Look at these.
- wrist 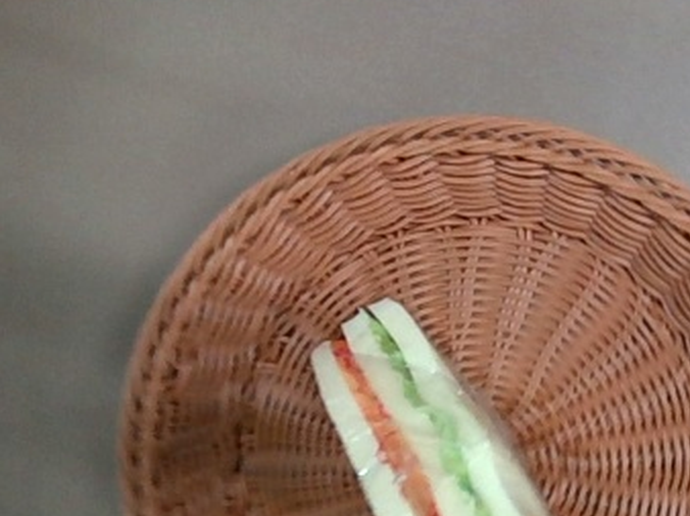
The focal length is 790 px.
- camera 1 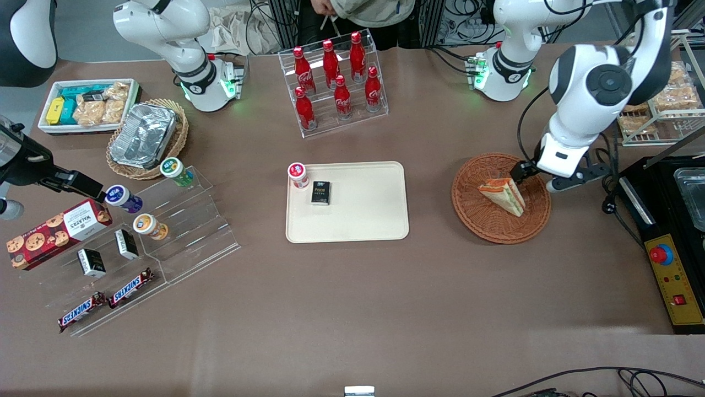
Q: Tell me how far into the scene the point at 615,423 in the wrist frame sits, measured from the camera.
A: 33.5 cm
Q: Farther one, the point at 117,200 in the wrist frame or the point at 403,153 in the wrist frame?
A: the point at 117,200 in the wrist frame
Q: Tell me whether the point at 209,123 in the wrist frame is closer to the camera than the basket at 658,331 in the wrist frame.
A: no
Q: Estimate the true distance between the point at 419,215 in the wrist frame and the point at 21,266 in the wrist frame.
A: 19.8 cm
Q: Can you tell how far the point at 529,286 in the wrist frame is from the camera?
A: 34.6 cm
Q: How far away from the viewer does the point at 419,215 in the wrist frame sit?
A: 34.9 cm
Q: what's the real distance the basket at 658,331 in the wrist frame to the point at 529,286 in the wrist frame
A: 6.1 cm
